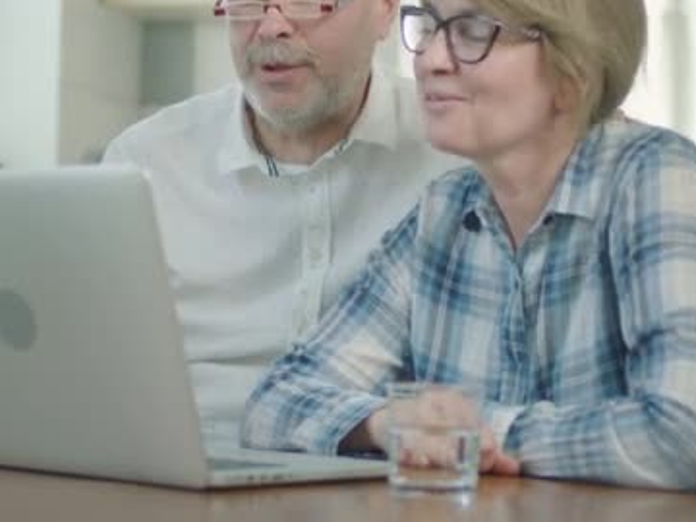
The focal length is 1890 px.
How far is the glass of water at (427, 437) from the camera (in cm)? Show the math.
Opposite edges: (433, 384), (433, 491)
Real size: about 7.1 cm
Size in the image = 491 - 384 = 107 px
Distance = focal length * real size / size in the image = 1890 * 7.1 / 107 = 125.4 cm
